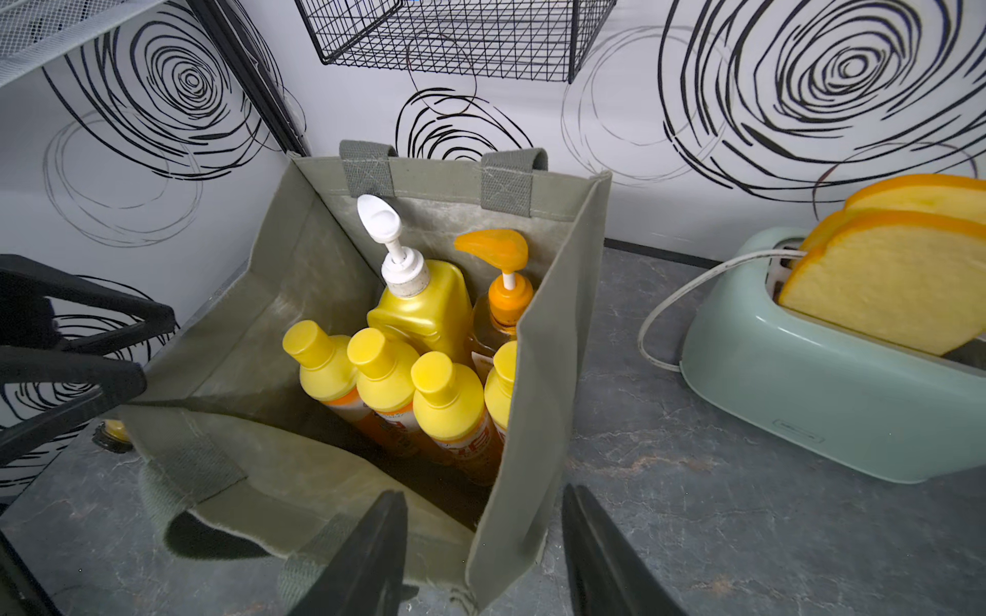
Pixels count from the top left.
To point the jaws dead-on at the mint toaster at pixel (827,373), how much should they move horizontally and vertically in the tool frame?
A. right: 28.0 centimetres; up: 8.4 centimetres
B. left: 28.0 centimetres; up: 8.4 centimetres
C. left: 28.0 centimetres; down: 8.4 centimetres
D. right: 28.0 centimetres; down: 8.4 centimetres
D. right: 28.0 centimetres; down: 8.4 centimetres
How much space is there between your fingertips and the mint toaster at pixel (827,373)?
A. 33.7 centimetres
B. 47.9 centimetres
A. 33.7 centimetres
